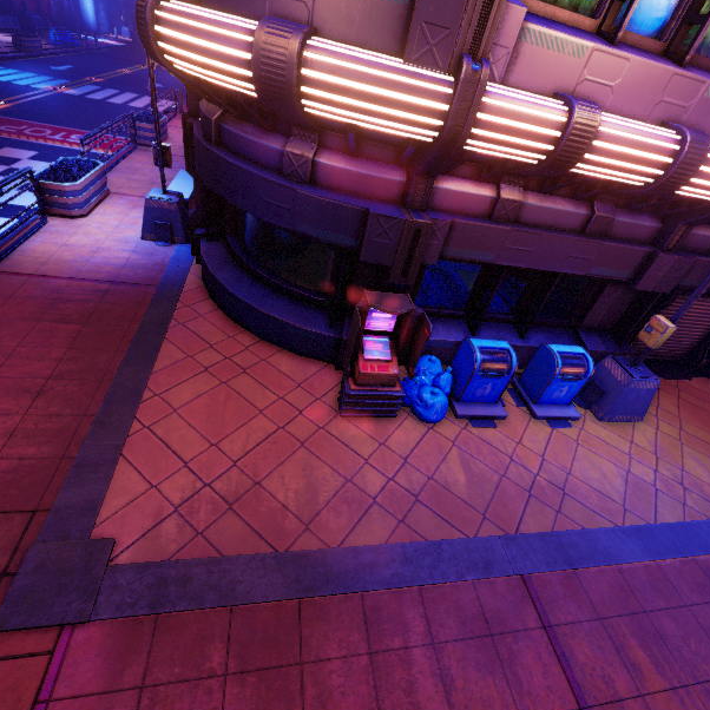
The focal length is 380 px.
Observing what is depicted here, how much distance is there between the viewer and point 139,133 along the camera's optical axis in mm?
14918

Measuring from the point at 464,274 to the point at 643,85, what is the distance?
11.7 ft

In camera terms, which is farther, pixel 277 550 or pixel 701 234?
pixel 701 234

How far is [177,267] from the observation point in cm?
874

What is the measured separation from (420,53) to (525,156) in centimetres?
188

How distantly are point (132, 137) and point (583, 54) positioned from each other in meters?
16.4

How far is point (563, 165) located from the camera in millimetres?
4971

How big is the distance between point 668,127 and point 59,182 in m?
12.3

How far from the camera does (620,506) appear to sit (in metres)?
5.95

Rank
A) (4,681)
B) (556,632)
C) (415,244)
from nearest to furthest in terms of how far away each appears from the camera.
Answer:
(4,681), (556,632), (415,244)

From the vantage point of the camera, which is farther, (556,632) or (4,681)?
(556,632)

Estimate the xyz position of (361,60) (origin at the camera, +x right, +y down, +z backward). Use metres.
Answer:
(0.07, -3.24, -4.10)

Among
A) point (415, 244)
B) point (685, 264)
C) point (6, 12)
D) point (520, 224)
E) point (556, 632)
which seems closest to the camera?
point (556, 632)

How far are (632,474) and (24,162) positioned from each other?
60.3ft

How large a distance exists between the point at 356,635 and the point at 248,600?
3.91 feet

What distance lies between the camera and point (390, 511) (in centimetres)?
513

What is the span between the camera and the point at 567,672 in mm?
4095

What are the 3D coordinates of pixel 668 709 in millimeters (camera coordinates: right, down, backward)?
(3320, 3752, -4020)

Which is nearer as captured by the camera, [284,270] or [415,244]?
[415,244]

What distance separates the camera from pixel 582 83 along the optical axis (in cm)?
486

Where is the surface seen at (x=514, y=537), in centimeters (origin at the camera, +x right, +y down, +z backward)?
(219, 249, -517)

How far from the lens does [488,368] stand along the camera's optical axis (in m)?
6.52

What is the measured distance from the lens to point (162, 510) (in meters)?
4.57
